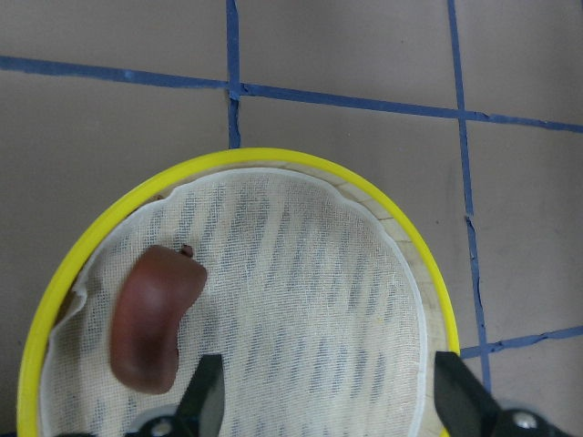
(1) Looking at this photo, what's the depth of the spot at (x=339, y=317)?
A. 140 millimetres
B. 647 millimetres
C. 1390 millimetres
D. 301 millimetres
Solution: D
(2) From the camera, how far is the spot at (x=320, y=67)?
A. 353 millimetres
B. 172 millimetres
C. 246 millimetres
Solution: A
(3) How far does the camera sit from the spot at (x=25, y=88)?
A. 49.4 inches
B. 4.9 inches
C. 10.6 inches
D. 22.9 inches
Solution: C
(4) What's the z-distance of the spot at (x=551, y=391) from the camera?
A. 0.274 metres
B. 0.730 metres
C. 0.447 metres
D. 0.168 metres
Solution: C
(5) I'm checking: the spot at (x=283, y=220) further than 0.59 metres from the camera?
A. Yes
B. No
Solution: B
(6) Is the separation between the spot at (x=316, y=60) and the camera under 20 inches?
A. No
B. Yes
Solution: B
